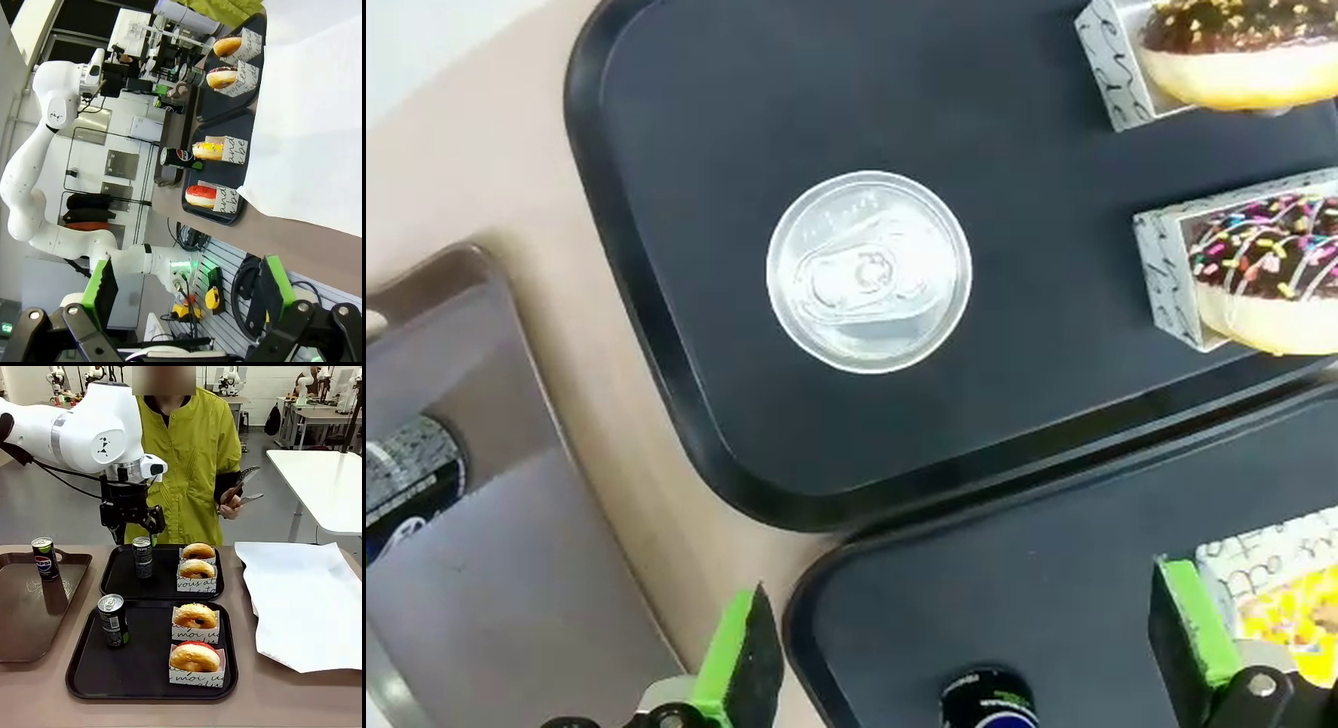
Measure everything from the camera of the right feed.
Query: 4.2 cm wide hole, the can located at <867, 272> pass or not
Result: No
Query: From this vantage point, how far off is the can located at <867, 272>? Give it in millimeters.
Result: 283 mm
